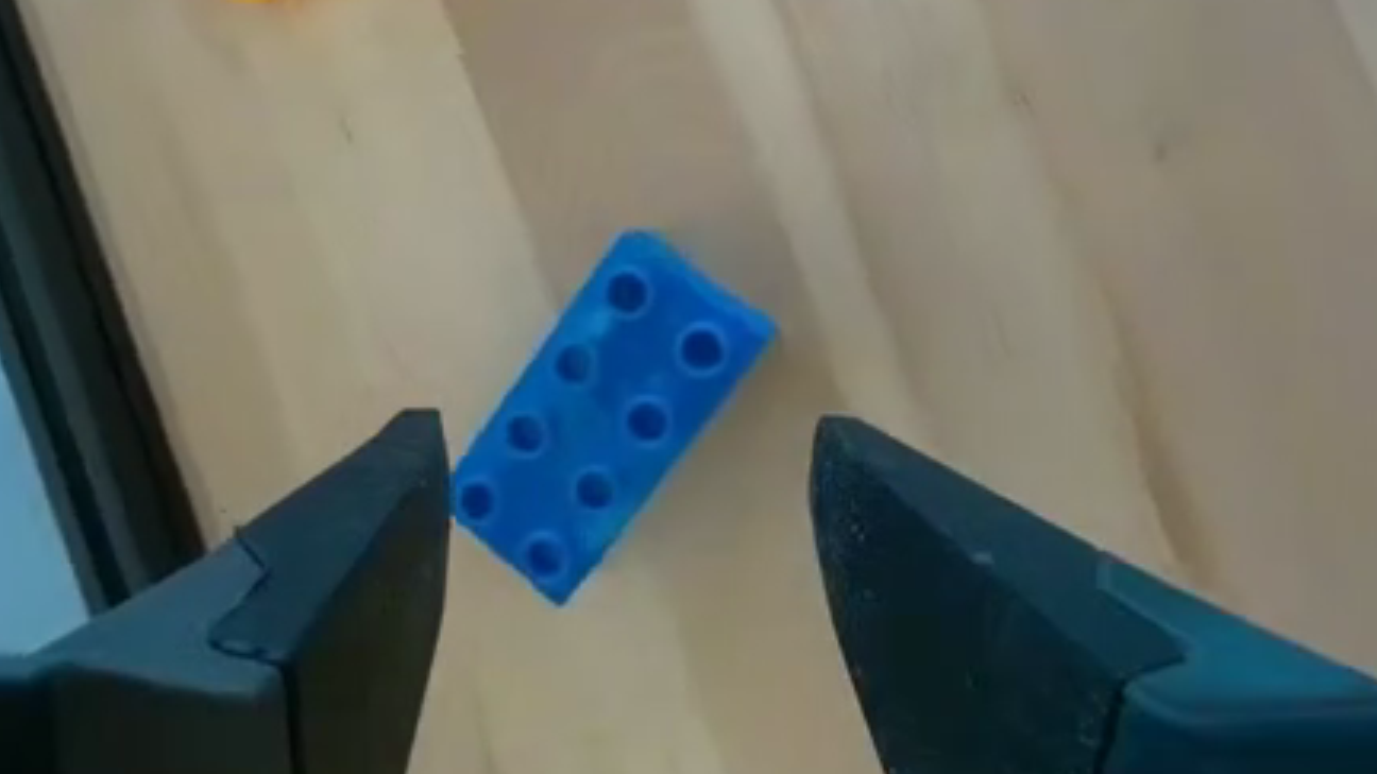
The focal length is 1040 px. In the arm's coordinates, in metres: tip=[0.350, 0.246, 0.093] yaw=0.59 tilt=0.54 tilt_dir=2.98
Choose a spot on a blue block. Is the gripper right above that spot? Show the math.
Blue block: pixel (613, 415)
Spot straight below the gripper: (794, 390)
Offset right in the image ~ -0.027 m
Offset up in the image ~ -0.003 m
Image right, in the arm's axes = (cos(yaw), sin(yaw)) = (cos(0.59), sin(0.59)) = (0.831, 0.556)
Image up, in the arm's axes = (-sin(yaw), cos(yaw)) = (-0.556, 0.831)
Move = offset right * image right + offset up * image up = -0.027 * (0.831, 0.556) + (-0.003) * (-0.556, 0.831) = (-0.021, -0.018) m
Goal = tip + move = (0.350, 0.246) + (-0.021, -0.018) = (0.329, 0.228) m
Length of the move = sqrt((-0.021)**2 + (-0.018)**2) = 0.028 m
Lined up (within 0.02 m)? 0.028 >= 0.02, so no
